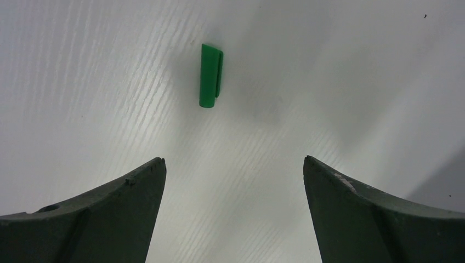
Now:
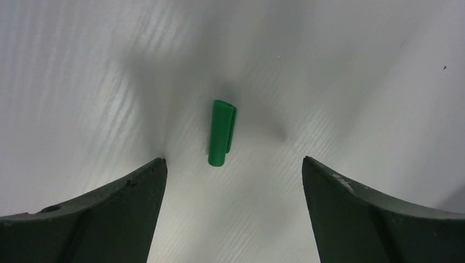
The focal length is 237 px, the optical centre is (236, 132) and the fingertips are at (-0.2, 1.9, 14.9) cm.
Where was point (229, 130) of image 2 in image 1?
[217, 73]
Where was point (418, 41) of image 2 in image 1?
out of view
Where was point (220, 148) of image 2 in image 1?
[208, 90]
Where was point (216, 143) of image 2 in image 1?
[205, 84]
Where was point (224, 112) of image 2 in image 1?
[211, 53]
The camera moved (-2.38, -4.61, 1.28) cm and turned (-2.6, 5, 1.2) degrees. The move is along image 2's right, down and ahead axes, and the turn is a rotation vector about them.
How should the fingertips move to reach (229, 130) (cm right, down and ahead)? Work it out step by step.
In image 1: (217, 73)
Lens distortion: small
Without the rotation = (217, 73) rotated by (2.6, -5, -1.2) degrees = (194, 61)
Parallax in y = 61 - 130 = -69 px
Pixels from centre = 61 - 132 = -71 px
Depth = (focal length * move down - pixels from centre * move ahead) / parallax = (237 * (-4.61) - (-71) * 1.28) / (-69) = (-1092.57 - (-90.88)) / (-69) = -1001.69 / (-69) = 14.5 cm
Right of the camera = (x - centre x) * depth / focal length = (229 - 236) * 14.5 / 237 = -0.4 cm
Down from the camera = (y - centre y) * depth / focal length = (130 - 132) * 14.5 / 237 = -0.1 cm
Offset = (right, down, depth) - fingertips = (-0.4, -0.1, 14.5) - (-0.2, 1.9, 14.9) = (-0.2, -2.0, -0.4) cm
Between the fingers? maybe
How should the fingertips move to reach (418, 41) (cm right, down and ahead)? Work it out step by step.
In image 1: out of view, so can't triangulate
Depth by eye ~ 14.4 cm
Right of the camera ~ 11.2 cm
Down from the camera ~ -5.6 cm
Offset = (right, down, depth) - fingertips = (11.2, -5.6, 14.4) - (-0.2, 1.9, 14.9) = (11.4, -7.5, -0.5) cm
Between the fingers? no
